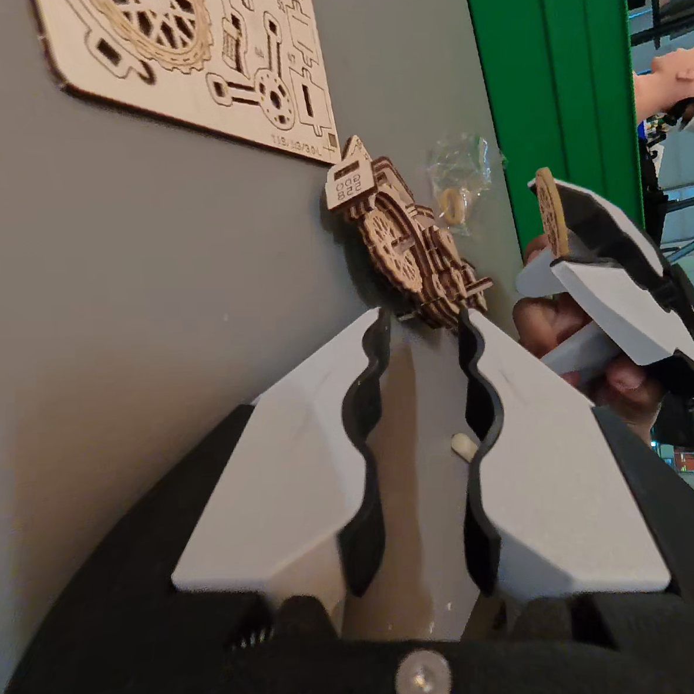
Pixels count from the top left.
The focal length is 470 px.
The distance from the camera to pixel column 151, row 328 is 0.11 m.
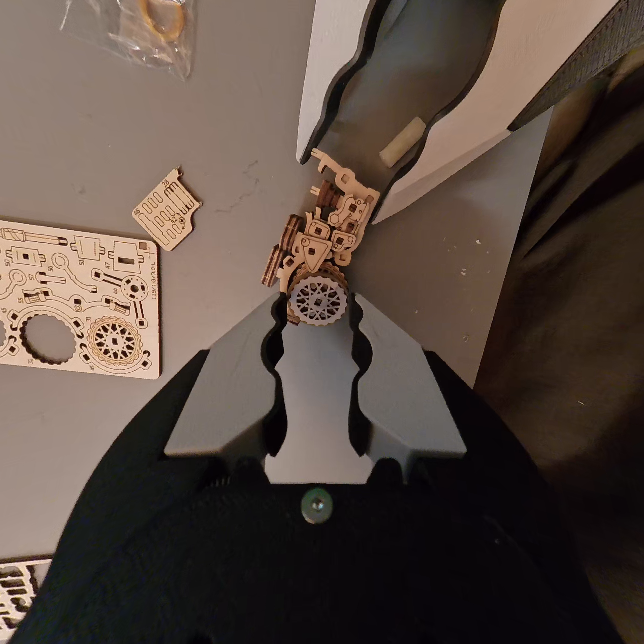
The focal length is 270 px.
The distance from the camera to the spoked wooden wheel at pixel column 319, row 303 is 0.15 m.
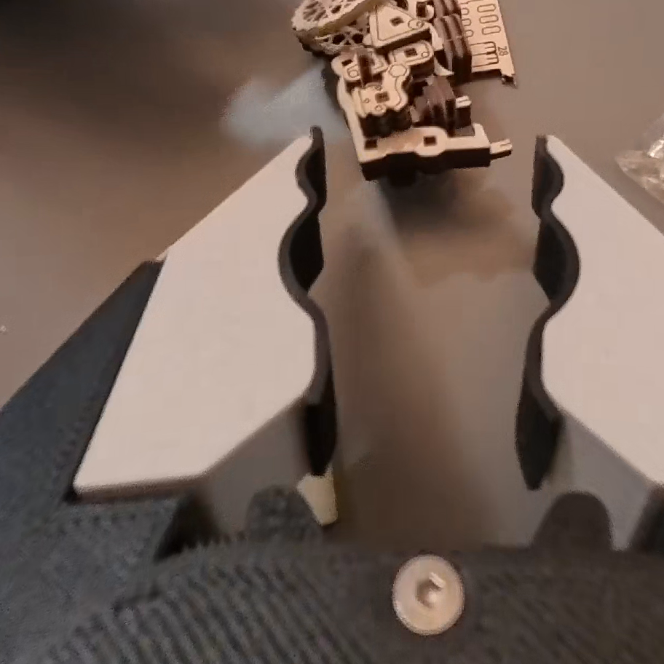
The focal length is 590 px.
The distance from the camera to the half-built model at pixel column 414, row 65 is 0.14 m.
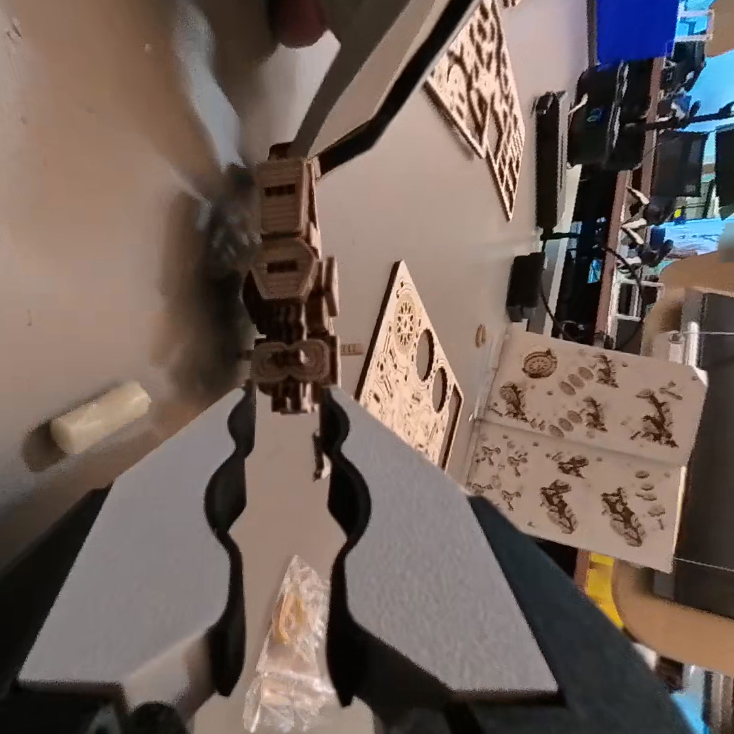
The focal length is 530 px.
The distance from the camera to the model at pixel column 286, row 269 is 0.16 m.
